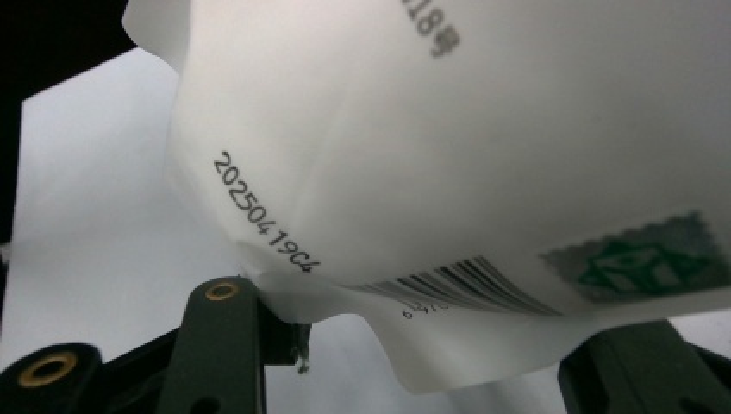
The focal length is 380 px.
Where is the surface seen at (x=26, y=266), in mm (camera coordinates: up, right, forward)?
(-30, -168, 185)

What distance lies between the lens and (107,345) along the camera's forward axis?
5.74 inches

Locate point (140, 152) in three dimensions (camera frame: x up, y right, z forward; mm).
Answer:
(33, -136, 226)

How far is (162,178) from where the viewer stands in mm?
205

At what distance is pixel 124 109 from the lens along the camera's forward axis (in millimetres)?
265

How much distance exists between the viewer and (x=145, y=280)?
0.163 metres

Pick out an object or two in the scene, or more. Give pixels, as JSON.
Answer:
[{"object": "puffed pouch", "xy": [449, 145]}]

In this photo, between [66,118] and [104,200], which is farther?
[66,118]

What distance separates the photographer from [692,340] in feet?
0.343

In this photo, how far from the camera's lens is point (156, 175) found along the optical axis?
0.209 metres

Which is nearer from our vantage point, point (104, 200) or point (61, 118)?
point (104, 200)

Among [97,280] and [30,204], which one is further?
[30,204]

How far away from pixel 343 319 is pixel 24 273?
167mm

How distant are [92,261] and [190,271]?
0.057 m

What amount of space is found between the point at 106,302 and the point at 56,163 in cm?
13.9

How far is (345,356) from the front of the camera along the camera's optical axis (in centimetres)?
12.4

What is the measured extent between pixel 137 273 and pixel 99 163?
0.105m

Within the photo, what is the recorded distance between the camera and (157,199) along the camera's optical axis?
19.5 cm
